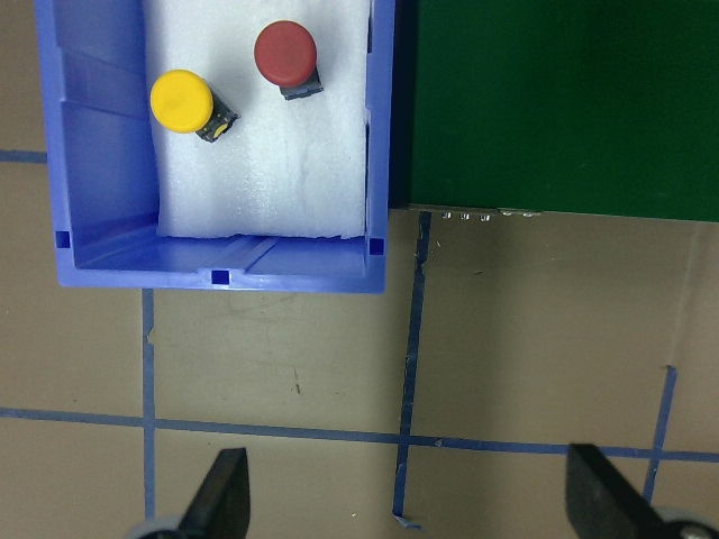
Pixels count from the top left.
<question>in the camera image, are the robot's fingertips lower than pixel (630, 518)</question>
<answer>no</answer>
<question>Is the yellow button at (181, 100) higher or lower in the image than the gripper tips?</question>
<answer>higher</answer>
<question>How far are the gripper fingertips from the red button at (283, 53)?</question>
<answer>10.1 inches</answer>
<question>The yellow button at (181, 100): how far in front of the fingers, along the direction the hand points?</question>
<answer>7.1 inches</answer>
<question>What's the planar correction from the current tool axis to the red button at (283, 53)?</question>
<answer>left: 2.5 inches, then up: 6.8 inches</answer>
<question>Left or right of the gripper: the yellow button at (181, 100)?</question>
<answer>left</answer>
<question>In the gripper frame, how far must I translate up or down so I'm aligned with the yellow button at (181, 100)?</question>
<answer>up: 5.7 inches</answer>
